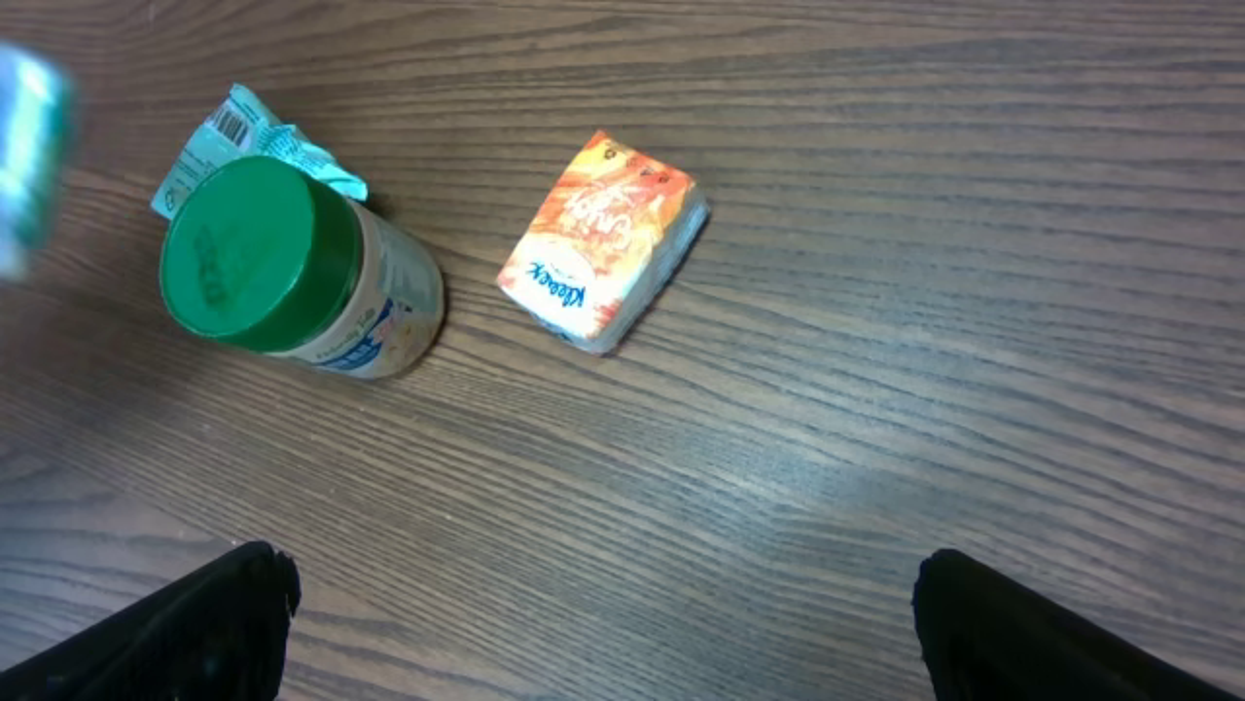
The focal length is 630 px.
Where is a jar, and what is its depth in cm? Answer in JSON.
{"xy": [300, 283], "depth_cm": 20.5}
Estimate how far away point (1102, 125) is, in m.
0.222
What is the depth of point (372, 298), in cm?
23.1
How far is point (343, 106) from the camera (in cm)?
33.0
